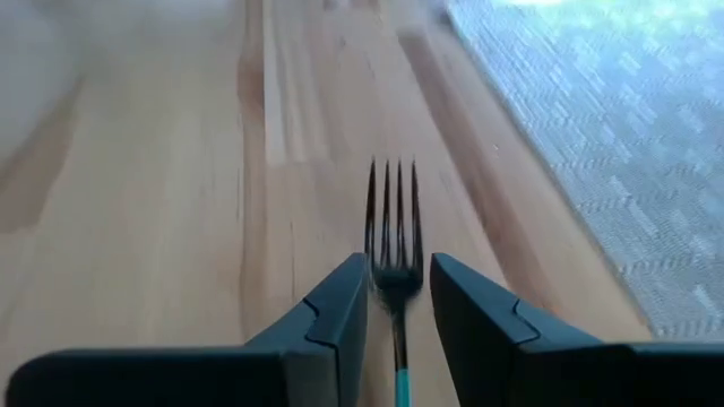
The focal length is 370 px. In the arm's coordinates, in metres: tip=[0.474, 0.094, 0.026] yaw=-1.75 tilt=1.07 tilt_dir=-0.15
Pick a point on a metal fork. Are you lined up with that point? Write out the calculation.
Metal fork: pixel (396, 278)
Going straight down, the gripper lands at: (400, 308)
Error right in the image ≈ -0.001 m
Error up in the image ≈ 0.012 m
Image right, in the arm's axes = (cos(yaw), sin(yaw)) = (cos(-1.75), sin(-1.75)) = (-0.178, -0.984)
Image up, in the arm's axes = (-sin(yaw), cos(yaw)) = (0.984, -0.178)
Move = error right * image right + error up * image up = -0.001 * (-0.178, -0.984) + 0.012 * (0.984, -0.178) = (0.012, -0.001) m
Goal = tip + move = (0.474, 0.094) + (0.012, -0.001) = (0.486, 0.093) m
Distance to move = sqrt(0.012^2 + (-0.001)^2) = 0.012 m
Lined up (within 0.02 m)? 0.012 < 0.02, so yes
